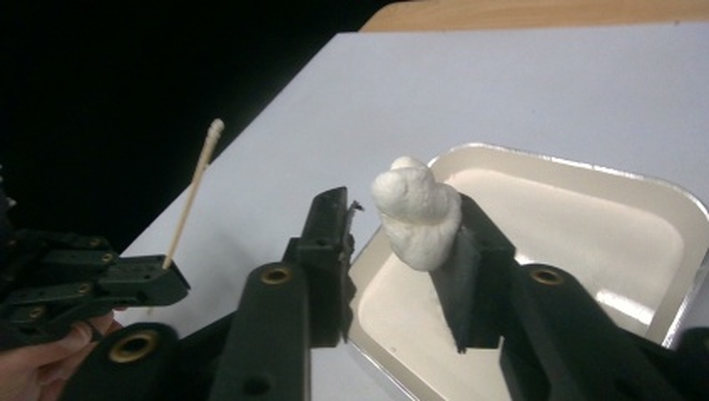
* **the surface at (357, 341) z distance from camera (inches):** 8.2
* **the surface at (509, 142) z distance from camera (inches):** 10.1
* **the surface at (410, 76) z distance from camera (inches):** 14.7
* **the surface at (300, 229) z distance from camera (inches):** 12.4
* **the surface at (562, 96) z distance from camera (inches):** 10.1
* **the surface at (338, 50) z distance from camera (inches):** 19.8
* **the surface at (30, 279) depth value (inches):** 8.2
